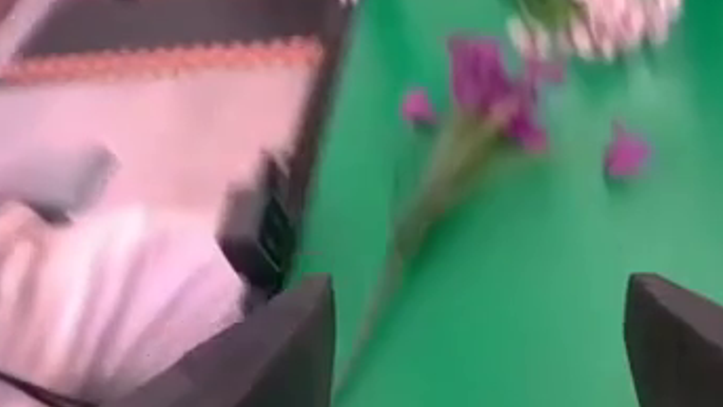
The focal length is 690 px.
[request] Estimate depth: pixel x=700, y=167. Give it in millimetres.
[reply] 436 mm
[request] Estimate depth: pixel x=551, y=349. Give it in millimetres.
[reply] 382 mm
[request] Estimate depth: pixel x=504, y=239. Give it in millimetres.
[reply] 439 mm
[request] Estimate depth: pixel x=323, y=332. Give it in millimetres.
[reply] 91 mm
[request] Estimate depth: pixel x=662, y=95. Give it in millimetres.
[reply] 483 mm
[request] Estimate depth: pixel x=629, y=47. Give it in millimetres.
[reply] 523 mm
